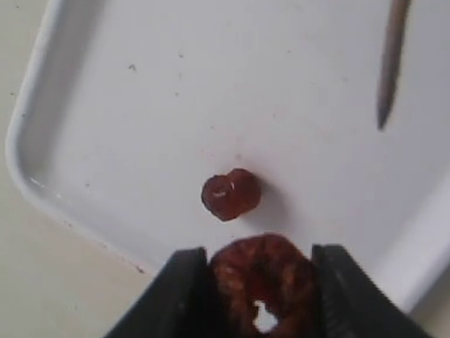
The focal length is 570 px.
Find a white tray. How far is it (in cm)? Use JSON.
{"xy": [209, 40], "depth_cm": 23.4}
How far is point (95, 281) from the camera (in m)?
0.295
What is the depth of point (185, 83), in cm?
24.3
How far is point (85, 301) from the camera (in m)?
0.301
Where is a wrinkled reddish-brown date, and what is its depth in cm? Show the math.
Position in the image: (261, 268)
Edges: (214, 318), (314, 316)
Span in the image = √((314 - 214)² + (318 - 316)²) = 100 px
Real span ≈ 1.9 cm
Distance from the camera = focal length × real span / span in the image = 570 × 1.9 / 100 = 10.8 cm
